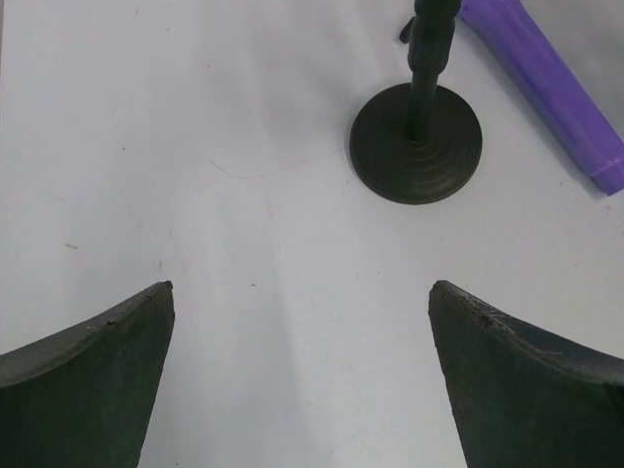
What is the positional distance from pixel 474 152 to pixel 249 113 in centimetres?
20.4

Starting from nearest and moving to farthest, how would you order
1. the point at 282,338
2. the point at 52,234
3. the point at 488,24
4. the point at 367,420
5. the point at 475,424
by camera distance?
the point at 475,424 → the point at 367,420 → the point at 282,338 → the point at 488,24 → the point at 52,234

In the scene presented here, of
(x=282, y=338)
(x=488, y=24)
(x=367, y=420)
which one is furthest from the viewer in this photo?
(x=488, y=24)

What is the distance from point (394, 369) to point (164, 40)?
1.286 feet

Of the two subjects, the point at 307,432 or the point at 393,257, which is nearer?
the point at 307,432

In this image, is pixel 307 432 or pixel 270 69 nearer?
pixel 307 432

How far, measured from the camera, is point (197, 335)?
356mm

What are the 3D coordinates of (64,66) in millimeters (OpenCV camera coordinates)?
(-265, -179, 458)

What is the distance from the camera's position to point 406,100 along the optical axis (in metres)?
0.368

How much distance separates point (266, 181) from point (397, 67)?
0.160m

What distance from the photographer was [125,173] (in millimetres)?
410

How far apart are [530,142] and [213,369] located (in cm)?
32.0

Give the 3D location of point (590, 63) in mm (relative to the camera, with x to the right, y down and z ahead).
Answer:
(238, -146, 371)

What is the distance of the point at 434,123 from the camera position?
14.09 inches

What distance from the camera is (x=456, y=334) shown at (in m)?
0.123

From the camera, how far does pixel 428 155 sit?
35.1 centimetres

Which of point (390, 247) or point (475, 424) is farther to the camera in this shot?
point (390, 247)

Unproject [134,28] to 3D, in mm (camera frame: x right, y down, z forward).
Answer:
(-190, -220, 459)

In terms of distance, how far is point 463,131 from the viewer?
356 millimetres

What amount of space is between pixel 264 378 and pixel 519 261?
0.717 feet

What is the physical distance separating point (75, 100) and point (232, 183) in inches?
8.05

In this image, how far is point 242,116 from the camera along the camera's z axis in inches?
16.05

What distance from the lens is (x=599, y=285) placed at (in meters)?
0.322
